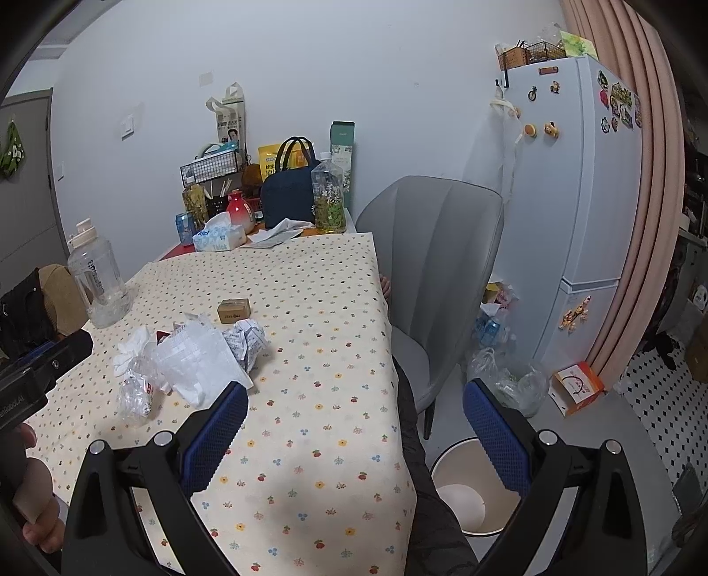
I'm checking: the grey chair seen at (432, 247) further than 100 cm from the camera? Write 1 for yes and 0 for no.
0
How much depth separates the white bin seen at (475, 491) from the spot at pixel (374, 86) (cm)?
28.2 cm
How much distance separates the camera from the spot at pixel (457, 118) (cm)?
92.0 cm
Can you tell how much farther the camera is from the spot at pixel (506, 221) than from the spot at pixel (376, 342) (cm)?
73.0 cm
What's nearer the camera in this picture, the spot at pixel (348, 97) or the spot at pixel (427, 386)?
The spot at pixel (427, 386)
